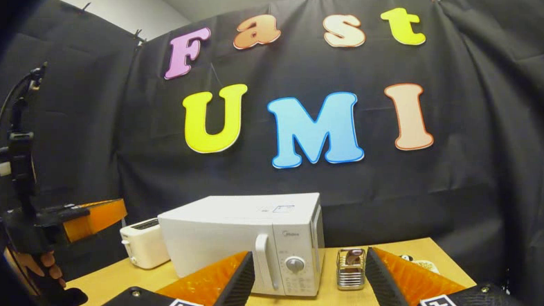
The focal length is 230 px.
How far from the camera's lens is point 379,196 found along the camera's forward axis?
72.1 centimetres

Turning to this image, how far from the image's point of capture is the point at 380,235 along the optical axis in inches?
27.42

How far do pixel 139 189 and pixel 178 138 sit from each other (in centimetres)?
36.0

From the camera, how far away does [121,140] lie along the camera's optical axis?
1013mm

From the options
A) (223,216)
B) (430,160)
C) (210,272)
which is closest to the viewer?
(210,272)

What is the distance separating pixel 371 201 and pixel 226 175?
1.889ft

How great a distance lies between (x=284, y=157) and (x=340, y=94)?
0.357 metres

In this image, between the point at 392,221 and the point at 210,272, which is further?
the point at 392,221

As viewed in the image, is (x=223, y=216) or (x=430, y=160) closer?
(x=223, y=216)

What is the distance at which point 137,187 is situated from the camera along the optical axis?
0.958m

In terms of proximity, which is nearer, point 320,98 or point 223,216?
point 223,216

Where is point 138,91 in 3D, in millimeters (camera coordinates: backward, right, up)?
(-1042, -769, 393)

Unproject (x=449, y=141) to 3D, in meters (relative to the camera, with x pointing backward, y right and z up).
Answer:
(-0.650, 0.674, 0.059)

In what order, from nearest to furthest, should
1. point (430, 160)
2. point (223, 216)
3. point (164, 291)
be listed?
point (164, 291)
point (223, 216)
point (430, 160)

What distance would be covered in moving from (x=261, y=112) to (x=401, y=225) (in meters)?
0.740

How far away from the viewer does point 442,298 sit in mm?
52

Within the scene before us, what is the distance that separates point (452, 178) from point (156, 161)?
1270mm

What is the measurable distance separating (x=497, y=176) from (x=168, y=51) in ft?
5.705

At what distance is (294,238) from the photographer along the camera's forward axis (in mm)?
420

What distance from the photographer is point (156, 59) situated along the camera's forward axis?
105.5cm

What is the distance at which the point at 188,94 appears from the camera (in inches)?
38.33

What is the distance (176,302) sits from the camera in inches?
2.81

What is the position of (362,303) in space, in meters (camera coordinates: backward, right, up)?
(-0.348, 0.180, -0.375)
